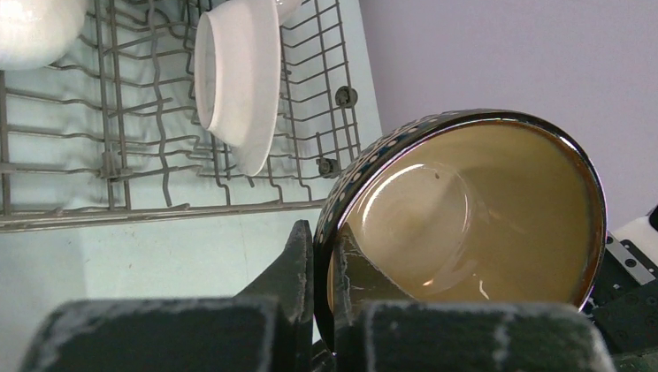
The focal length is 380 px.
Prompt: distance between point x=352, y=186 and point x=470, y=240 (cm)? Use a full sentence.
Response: From point x=352, y=186 to point x=470, y=240 it is 7.6 centimeters.

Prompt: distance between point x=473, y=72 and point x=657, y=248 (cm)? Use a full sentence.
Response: From point x=473, y=72 to point x=657, y=248 it is 60.1 centimeters.

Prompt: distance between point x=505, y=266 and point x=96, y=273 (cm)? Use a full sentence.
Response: From point x=505, y=266 to point x=96, y=273 it is 31.0 centimeters.

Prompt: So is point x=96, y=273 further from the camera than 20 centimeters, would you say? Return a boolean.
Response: True

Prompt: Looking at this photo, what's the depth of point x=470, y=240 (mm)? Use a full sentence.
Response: From where the picture was taken, point x=470, y=240 is about 162 millimeters away.

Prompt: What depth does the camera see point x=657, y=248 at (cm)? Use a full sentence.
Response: Point x=657, y=248 appears at a camera distance of 24.5 centimeters.

